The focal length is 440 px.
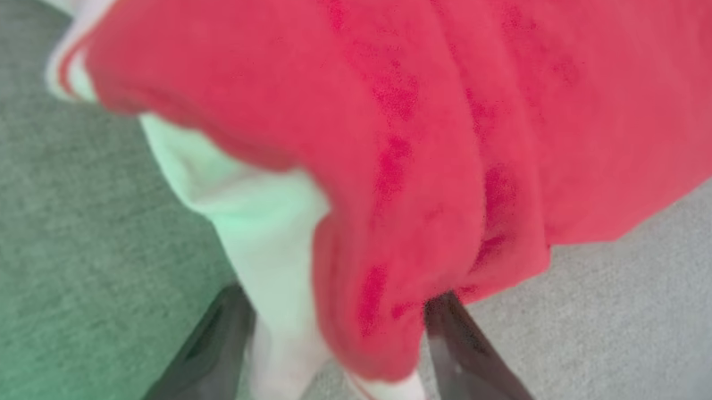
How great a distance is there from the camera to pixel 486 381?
0.071 meters

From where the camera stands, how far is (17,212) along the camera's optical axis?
0.254ft

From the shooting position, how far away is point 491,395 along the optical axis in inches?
2.70

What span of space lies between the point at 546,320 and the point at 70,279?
0.133 meters

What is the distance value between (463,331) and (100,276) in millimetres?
72

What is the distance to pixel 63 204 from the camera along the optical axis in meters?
0.081

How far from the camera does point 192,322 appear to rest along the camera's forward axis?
90 mm

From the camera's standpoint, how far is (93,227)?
0.083 meters

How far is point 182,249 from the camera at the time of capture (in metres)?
0.089

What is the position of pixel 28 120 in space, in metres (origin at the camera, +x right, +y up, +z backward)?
(-0.060, 0.015, -0.079)

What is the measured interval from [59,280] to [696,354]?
255 millimetres

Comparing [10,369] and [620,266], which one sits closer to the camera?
[10,369]

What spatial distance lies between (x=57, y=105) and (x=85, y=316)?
4.0cm

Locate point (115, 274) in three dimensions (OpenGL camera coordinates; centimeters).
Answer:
(-4.8, -1.5, -8.4)

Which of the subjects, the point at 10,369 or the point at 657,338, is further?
the point at 657,338

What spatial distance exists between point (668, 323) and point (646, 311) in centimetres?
2.2

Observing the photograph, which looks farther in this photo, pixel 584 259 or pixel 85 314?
pixel 584 259

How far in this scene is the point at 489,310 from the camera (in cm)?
12.6

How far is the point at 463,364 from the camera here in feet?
0.245

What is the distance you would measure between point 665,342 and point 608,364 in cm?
4.1

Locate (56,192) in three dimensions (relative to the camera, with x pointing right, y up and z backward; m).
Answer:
(-0.056, 0.002, -0.080)
